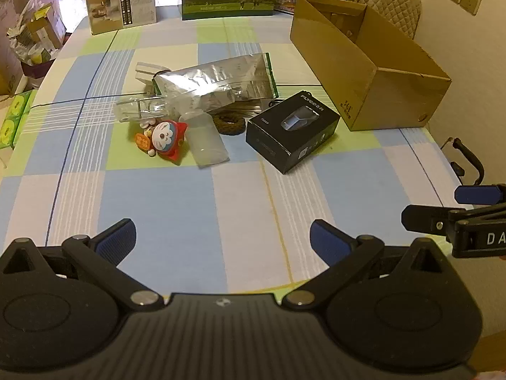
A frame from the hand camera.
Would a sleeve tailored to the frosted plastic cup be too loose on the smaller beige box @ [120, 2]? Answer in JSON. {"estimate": "no"}
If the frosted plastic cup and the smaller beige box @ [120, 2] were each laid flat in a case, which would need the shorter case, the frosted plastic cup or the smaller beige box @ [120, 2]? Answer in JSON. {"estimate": "the frosted plastic cup"}
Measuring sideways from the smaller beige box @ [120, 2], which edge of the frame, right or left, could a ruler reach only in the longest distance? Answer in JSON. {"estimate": "right"}
